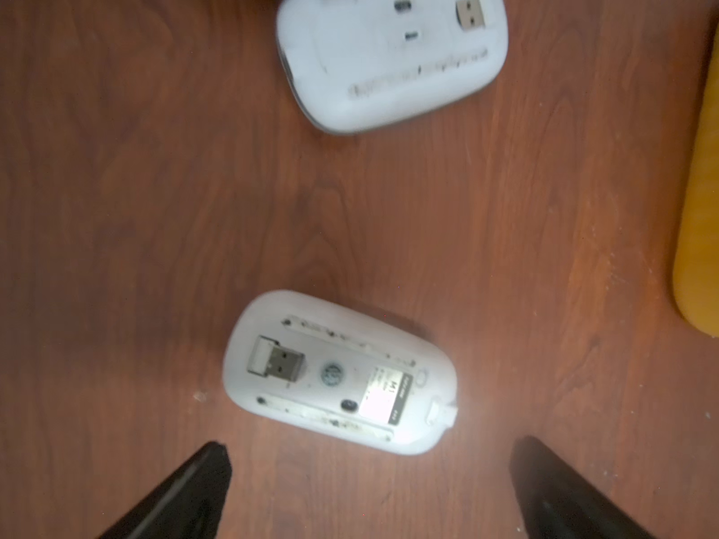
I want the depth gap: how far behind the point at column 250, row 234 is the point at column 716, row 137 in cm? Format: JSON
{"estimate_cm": 2.8}
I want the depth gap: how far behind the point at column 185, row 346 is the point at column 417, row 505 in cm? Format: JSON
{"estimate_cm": 2.4}
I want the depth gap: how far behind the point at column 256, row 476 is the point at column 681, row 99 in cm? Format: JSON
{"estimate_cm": 3.7}
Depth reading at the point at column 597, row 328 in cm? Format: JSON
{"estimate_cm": 19.1}
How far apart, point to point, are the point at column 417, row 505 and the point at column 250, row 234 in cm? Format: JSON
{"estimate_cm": 17.1}
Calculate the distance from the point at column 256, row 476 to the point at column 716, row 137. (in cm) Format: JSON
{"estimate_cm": 33.0}
